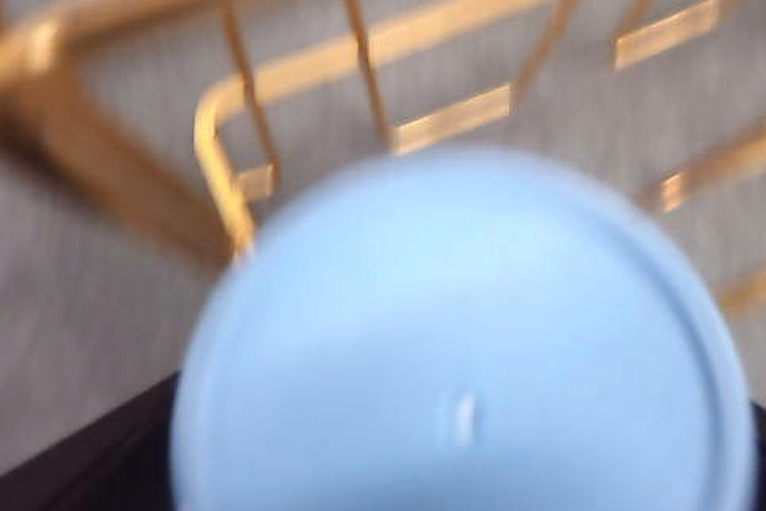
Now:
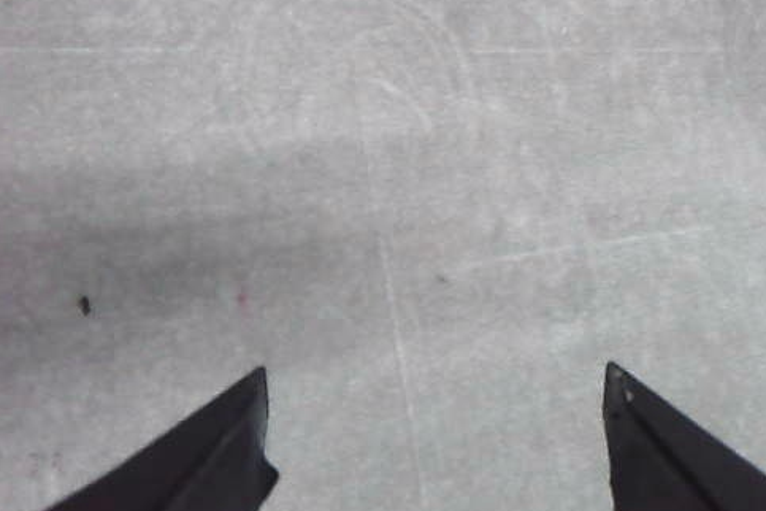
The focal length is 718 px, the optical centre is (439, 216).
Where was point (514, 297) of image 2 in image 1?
out of view
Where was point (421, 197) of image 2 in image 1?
out of view
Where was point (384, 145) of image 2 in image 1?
out of view
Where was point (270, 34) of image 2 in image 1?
out of view
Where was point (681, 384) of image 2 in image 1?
out of view
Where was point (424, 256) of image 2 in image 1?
out of view
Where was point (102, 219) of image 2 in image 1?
out of view
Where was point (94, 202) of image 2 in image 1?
out of view
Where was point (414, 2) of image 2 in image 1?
out of view
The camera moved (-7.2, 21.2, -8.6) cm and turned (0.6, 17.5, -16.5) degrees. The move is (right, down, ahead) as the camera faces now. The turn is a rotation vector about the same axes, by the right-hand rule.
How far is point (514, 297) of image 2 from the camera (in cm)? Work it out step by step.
Same point in image 1: out of view, so can't triangulate
Estimated depth: about 26.9 cm
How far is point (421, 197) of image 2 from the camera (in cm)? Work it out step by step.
Same point in image 1: out of view, so can't triangulate
Estimated depth: about 26.1 cm
